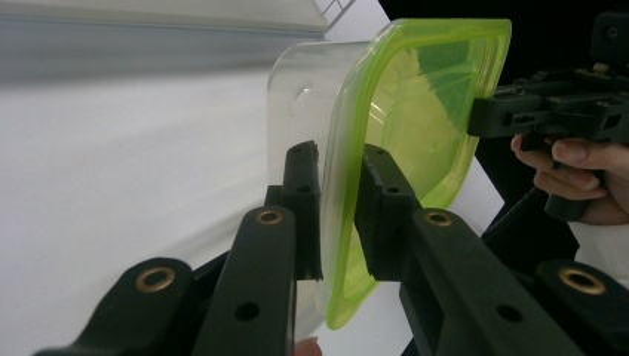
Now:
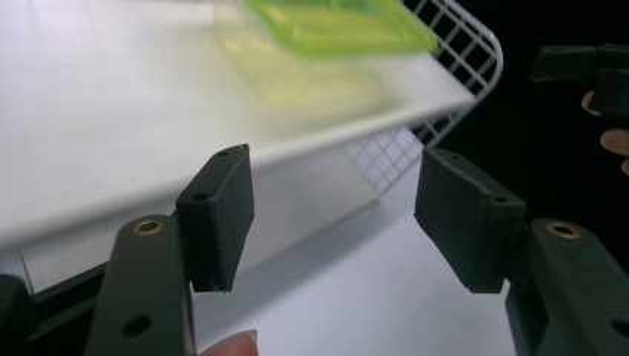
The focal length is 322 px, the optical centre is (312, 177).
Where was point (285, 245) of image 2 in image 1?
[181, 15]
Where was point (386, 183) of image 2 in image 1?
[337, 25]
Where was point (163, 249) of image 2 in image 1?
on the gripper
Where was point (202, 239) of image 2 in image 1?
on the gripper
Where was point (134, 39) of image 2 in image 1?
out of view
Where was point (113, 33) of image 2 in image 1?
out of view
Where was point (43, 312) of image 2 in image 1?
on the gripper
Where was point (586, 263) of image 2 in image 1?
on the gripper
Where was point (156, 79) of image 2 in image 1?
out of view
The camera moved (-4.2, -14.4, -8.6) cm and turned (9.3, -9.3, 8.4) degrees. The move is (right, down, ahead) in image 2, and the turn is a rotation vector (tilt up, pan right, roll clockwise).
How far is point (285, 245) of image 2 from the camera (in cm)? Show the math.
Same point in image 1: (181, 15)
Lens distortion: small
Without the rotation = (181, 15) rotated by (-9.3, 9.3, -8.4) degrees = (228, 97)
Parallax in y = 97 - 245 = -148 px
Pixels from centre = 97 - 177 = -80 px
Depth = (focal length · move down - pixels from centre · move ahead) / parallax = (322 · (-14.4) - (-80) · (-8.6)) / (-148) = (-4636.8 - 688) / (-148) = -5324.8 / (-148) = 36.0 cm
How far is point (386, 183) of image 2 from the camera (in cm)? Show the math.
Same point in image 1: (337, 25)
Lens distortion: small
Without the rotation = (337, 25) rotated by (-9.3, 9.3, -8.4) degrees = (369, 77)
Parallax in y = 77 - 183 = -106 px
Pixels from centre = 77 - 177 = -100 px
Depth = (focal length · move down - pixels from centre · move ahead) / parallax = (322 · (-14.4) - (-100) · (-8.6)) / (-106) = (-4636.8 - 860) / (-106) = -5496.8 / (-106) = 51.9 cm
